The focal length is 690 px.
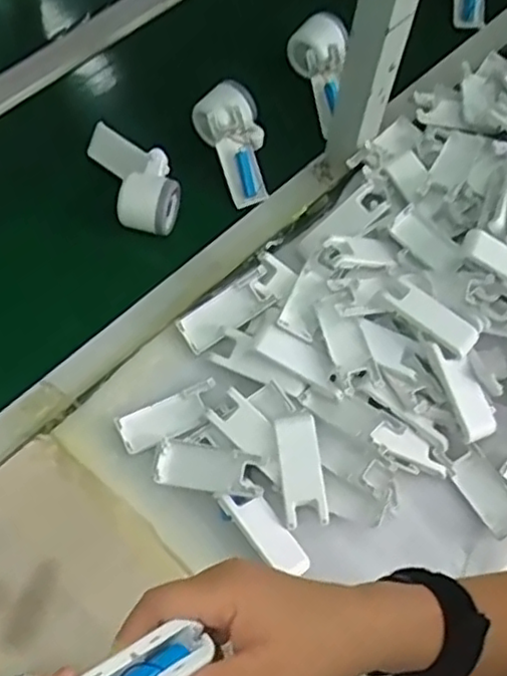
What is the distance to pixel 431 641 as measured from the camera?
0.327 meters

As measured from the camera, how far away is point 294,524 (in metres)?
0.617

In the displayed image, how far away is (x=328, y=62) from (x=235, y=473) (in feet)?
1.557

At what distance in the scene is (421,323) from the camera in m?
0.659

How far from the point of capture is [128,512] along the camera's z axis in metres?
0.617

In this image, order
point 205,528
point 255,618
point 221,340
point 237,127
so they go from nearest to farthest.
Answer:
point 255,618 → point 205,528 → point 221,340 → point 237,127

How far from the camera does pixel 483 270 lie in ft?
2.220

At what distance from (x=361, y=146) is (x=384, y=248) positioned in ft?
0.382

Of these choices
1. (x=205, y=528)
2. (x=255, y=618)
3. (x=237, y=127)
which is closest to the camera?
(x=255, y=618)

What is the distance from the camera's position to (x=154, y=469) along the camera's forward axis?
0.631 m

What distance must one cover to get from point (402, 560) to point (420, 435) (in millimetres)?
118

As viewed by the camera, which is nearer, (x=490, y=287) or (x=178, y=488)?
(x=178, y=488)

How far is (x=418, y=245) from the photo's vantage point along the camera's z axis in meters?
0.705

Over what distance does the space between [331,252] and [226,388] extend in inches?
6.82

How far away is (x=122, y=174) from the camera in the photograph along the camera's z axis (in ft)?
2.431

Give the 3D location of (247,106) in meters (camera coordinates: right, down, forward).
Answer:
(-0.007, -0.245, 0.767)

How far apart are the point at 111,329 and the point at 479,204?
1.292 ft

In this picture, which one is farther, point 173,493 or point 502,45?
point 502,45

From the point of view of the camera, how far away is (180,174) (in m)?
0.758

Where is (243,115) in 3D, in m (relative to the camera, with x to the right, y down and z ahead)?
(-0.011, -0.236, 0.765)

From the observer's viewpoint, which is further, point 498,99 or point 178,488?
point 498,99

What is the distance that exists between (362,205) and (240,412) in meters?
0.259

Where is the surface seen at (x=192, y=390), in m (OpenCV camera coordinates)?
(-0.060, 0.051, 0.670)
